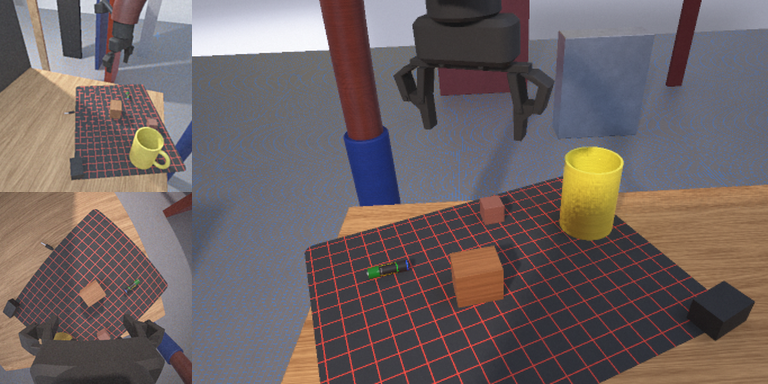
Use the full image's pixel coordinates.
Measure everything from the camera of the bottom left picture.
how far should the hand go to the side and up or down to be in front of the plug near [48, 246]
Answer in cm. left 10.6; up 11.7
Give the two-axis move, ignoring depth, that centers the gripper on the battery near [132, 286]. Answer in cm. right 12.9; up 0.8
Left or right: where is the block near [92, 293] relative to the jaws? right
